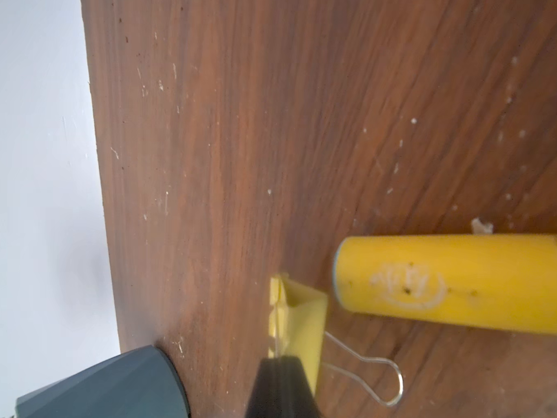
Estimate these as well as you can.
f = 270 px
The spot at pixel (493, 96) sits 7.8 cm from the camera.
Of the two, the spot at pixel (520, 351) and the spot at pixel (106, 74), the farther is the spot at pixel (106, 74).
Comparing the spot at pixel (386, 198) with the spot at pixel (314, 357), the object at greater depth is the spot at pixel (314, 357).
The spot at pixel (513, 377) sits 8.6 cm from the camera.
